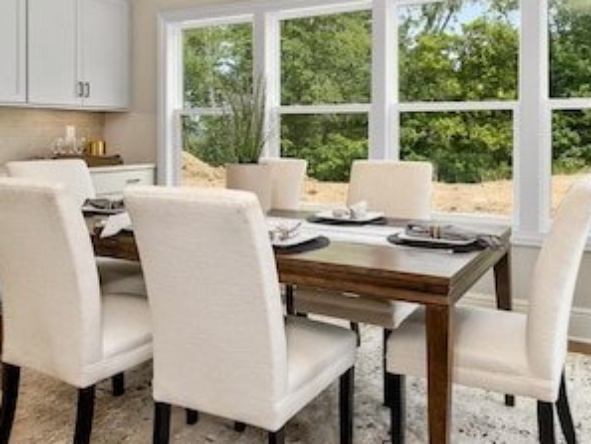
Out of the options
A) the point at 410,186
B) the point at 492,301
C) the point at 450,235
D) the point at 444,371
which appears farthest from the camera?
the point at 492,301

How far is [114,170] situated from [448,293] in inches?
137

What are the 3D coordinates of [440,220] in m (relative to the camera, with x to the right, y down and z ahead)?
(0.90, -0.02, 3.68)

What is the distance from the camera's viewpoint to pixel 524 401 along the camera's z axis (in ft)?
8.85

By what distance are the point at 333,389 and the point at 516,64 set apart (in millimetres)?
2150

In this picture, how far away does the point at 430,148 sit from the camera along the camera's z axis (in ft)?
12.6

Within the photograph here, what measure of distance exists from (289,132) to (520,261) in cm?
183

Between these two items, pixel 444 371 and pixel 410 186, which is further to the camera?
pixel 410 186

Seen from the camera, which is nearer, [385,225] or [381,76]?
[385,225]

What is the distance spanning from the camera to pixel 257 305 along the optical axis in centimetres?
165

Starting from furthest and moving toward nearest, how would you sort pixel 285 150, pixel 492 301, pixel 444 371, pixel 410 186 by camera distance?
pixel 285 150 → pixel 492 301 → pixel 410 186 → pixel 444 371

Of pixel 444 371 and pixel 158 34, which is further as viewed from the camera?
pixel 158 34

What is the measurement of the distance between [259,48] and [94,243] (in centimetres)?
244

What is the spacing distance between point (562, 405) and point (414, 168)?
1286 millimetres

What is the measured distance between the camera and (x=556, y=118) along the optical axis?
3.41 m

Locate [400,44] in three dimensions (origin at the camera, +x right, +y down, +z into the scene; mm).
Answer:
(709, -1192, 3874)

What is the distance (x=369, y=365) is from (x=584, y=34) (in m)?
2.20

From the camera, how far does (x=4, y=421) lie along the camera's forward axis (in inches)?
89.8

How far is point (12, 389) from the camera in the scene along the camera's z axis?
2.26 metres

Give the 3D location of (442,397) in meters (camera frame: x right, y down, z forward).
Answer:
(0.42, 0.48, 1.75)

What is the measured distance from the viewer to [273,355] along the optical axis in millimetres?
1701

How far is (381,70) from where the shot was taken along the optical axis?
3.90 metres

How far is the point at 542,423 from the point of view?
1.89 metres
